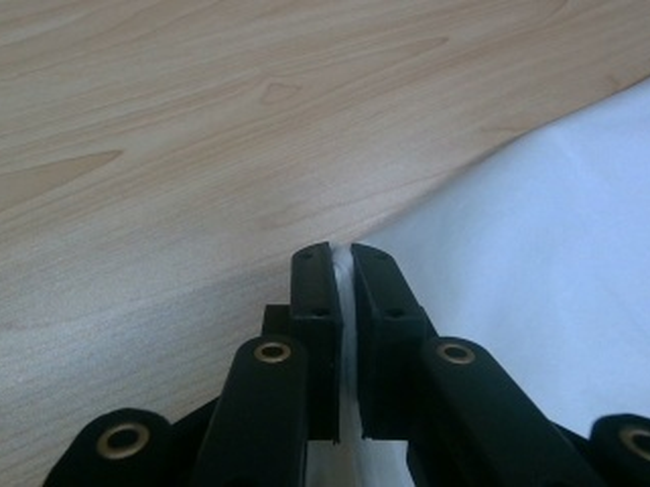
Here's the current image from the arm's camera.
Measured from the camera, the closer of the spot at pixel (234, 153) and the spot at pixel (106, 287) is the spot at pixel (106, 287).
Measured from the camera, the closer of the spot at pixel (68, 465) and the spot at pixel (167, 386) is the spot at pixel (68, 465).
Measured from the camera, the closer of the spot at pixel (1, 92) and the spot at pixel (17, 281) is the spot at pixel (17, 281).
